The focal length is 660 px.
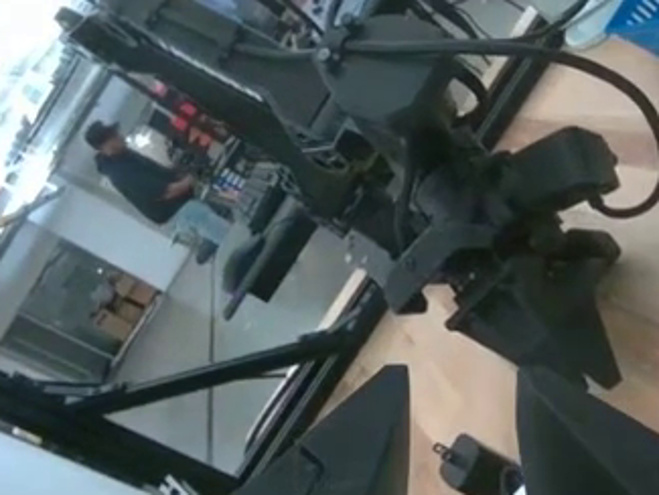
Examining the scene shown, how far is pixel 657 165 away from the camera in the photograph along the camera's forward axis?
44.9 cm

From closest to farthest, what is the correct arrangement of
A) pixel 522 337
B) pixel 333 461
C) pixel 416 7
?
pixel 333 461, pixel 522 337, pixel 416 7

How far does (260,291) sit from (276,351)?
0.453m

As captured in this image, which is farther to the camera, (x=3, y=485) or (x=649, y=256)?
(x=3, y=485)

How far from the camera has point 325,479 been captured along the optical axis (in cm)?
6.6

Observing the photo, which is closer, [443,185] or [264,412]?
[443,185]

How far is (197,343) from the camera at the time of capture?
14.313 ft

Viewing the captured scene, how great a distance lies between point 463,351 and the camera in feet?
1.793

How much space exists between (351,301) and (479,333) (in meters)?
0.447

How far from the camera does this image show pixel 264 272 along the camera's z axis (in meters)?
1.188

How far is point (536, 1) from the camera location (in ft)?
2.118

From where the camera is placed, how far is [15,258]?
13.514 ft

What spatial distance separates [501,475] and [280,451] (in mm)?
413

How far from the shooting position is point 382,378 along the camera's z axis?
98 millimetres

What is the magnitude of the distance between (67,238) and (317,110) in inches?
159.21

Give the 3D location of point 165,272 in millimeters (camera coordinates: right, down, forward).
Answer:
(-1033, 166, 4330)

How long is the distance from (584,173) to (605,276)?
0.120m

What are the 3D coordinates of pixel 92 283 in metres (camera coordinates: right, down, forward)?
(-1.460, 0.226, 4.263)

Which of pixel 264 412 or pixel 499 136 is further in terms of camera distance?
pixel 264 412

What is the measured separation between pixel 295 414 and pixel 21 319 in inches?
152.16

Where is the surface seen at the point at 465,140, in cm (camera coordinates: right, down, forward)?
(8.5, -6.6, 40.4)

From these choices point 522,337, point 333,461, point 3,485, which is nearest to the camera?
point 333,461

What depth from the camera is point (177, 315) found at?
171.19 inches
